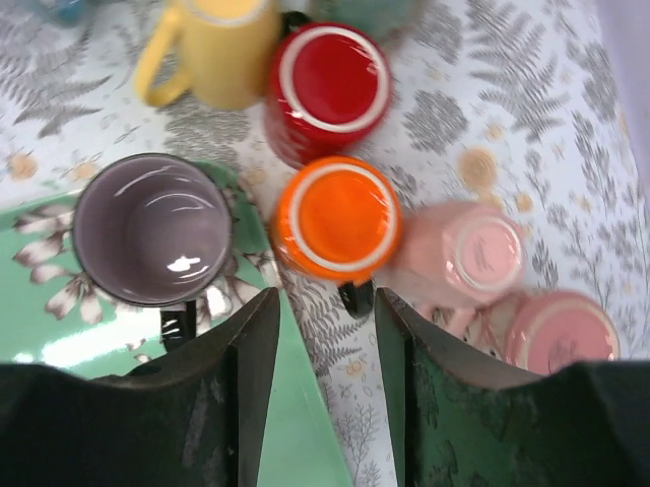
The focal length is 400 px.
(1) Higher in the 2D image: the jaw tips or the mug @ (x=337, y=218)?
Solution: In the 2D image, the mug @ (x=337, y=218) appears higher than the jaw tips.
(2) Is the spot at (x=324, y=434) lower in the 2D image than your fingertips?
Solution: Yes.
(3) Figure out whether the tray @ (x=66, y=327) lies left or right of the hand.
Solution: Left, as far as I can tell.
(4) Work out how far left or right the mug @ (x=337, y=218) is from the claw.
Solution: 0.008 m to the right.
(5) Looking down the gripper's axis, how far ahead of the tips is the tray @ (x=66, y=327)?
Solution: Roughly 0.064 m ahead of the tips.
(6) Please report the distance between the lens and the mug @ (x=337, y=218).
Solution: It's roughly 0.258 m from the lens.
